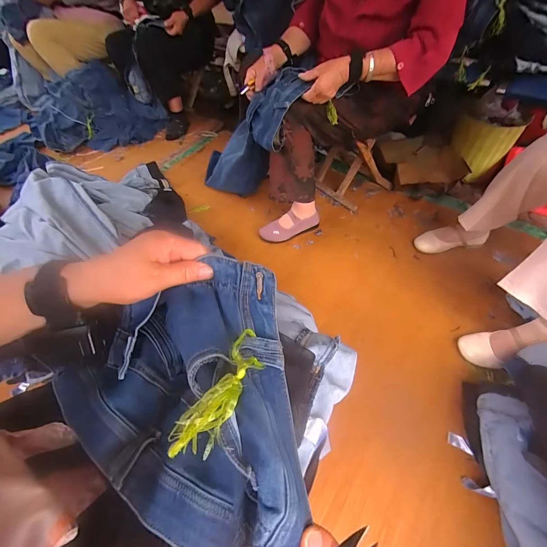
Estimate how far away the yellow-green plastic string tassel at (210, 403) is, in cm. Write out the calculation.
Endpoints: (253, 331), (173, 458)
True size ≈ 11.6 cm
Size in the image = √((253 - 173)² + (458 - 331)²) = 150 px
Focal length ≈ 300 px
Distance from the camera = focal length × true size / size in the image = 300 × 11.6 / 150 = 23.2 cm
